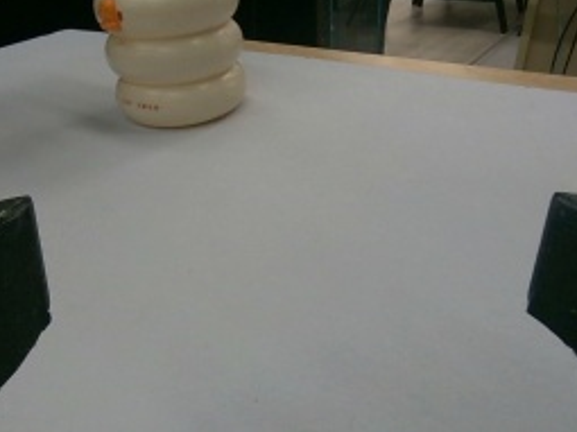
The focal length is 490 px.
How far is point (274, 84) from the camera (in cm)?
43.7
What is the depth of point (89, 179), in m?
0.32
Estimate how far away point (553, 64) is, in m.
1.36
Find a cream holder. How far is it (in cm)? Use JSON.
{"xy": [175, 44], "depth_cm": 33.5}
